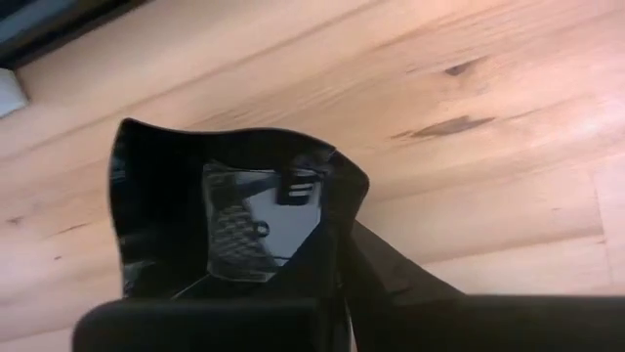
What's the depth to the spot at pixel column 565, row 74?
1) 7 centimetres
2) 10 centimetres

2) 10 centimetres

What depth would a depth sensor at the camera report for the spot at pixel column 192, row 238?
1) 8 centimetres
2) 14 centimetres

2) 14 centimetres

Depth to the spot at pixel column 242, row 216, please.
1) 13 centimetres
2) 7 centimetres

1) 13 centimetres

